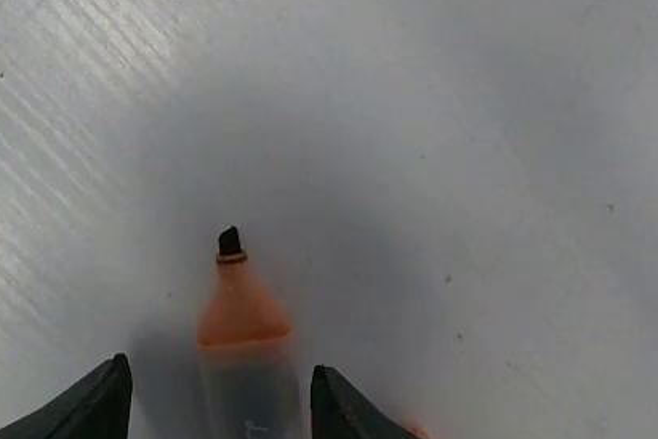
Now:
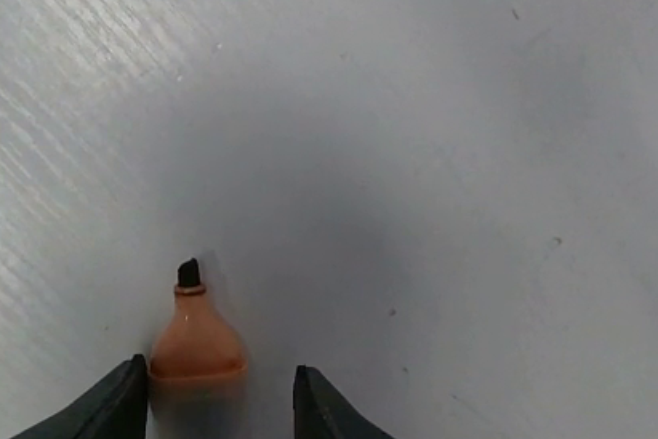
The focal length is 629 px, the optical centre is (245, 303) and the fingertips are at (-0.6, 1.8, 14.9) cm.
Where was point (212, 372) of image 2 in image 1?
[257, 338]
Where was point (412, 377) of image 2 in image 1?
[466, 343]
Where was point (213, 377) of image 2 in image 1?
[258, 343]
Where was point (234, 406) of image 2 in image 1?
[280, 372]
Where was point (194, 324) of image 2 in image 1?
[238, 291]
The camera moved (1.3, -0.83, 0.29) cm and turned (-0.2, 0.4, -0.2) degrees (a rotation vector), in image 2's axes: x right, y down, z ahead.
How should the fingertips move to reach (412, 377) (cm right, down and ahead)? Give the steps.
Same point in image 1: (466, 343)
Lens distortion: small
With the camera's turn undone = (466, 343) rotated by (0.2, -0.4, 0.2) degrees = (461, 341)
Shift in x = 461 − 412 = 49 px
Pixels from centre = 461 − 245 = 216 px
Depth = (focal length × move right − pixels from centre × move ahead) / shift = (629 × 1.3 − 216 × 0.29) / 49 = (817.7 − 62.64) / 49 = 755.06 / 49 = 15.4 cm
Right of the camera = (x − centre x) × depth / focal length = (412 − 245) × 15.4 / 629 = 4.1 cm
Down from the camera = (y − centre y) × depth / focal length = (377 − 303) × 15.4 / 629 = 1.8 cm
From the fingertips = (right, down, depth) − fingertips = (4.1, 1.8, 15.4) − (-0.6, 1.8, 14.9) = (4.7, 0.0, 0.5) cm
Would closing now pinch that exact spot? maybe
